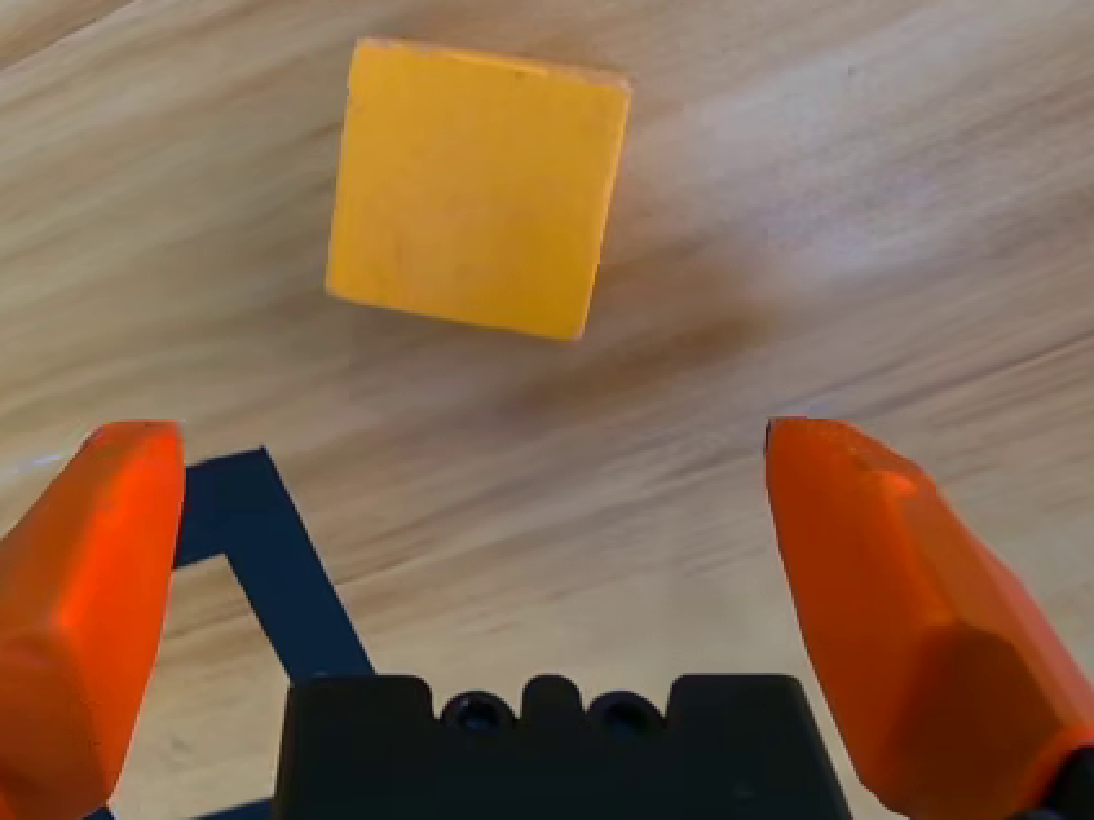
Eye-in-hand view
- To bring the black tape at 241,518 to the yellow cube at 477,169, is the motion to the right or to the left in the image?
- right
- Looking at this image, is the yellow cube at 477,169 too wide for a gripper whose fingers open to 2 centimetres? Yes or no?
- yes
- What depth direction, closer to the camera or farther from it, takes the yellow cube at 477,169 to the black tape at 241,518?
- farther
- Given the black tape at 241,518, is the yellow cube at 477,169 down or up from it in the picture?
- up
